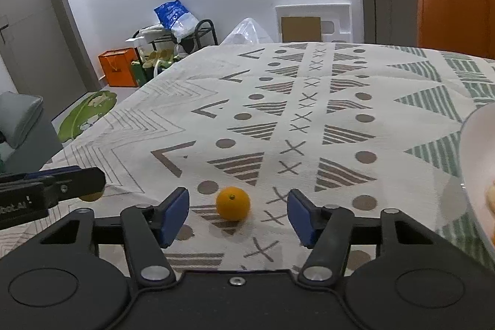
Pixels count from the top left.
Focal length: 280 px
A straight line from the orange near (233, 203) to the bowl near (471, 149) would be 0.19 meters long.
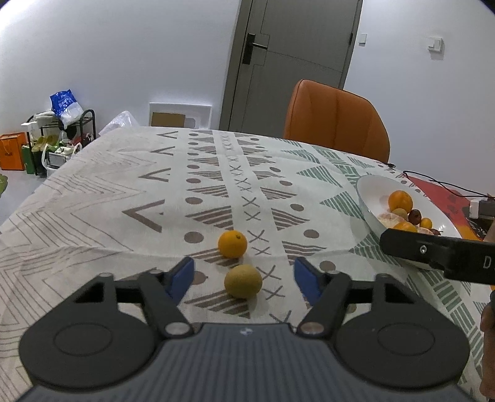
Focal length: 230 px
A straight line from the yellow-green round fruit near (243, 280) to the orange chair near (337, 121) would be 0.80 meters long.
